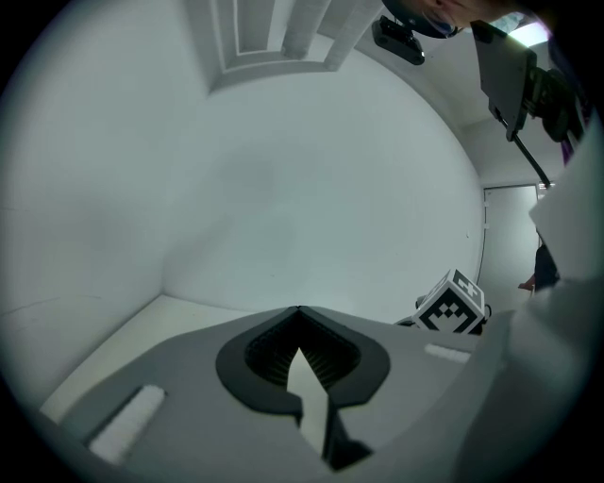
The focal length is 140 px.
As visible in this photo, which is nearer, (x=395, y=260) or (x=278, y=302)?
(x=278, y=302)

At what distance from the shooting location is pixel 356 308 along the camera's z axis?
2.067ft

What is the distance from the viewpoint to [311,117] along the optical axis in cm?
50.6

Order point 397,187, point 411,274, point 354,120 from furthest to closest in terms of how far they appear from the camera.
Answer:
point 411,274, point 397,187, point 354,120

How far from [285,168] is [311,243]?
304mm

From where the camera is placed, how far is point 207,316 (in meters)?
0.376

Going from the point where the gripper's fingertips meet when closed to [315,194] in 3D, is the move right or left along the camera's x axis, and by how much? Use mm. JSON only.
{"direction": "right", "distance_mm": 45}

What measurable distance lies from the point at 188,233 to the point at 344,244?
1.984ft

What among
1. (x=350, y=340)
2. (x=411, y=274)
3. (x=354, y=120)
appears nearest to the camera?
(x=350, y=340)

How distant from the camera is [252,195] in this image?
47.5 centimetres

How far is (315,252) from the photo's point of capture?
0.551m

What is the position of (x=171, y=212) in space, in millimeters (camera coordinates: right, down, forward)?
(-470, -99, 402)

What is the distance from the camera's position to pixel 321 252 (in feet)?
1.829

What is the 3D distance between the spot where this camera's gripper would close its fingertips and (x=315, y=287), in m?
0.476

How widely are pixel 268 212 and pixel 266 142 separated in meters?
0.273

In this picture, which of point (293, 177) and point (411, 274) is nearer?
point (293, 177)

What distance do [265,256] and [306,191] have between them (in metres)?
0.287

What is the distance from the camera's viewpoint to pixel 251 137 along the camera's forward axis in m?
0.454

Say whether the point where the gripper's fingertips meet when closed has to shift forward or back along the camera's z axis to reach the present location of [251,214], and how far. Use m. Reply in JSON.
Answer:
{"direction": "forward", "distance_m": 0.370}

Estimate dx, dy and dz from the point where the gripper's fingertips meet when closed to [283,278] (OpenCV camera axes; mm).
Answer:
(-77, 93, 414)

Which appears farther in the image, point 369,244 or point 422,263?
point 422,263

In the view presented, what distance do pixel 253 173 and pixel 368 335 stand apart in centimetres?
54.2

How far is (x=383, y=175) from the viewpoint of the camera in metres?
0.619

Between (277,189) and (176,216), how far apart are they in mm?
387

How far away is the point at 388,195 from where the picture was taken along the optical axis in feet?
2.077

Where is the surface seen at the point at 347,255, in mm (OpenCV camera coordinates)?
(196, 65, 591)

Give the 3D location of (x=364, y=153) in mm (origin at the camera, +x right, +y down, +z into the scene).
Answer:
(298, -414, 583)
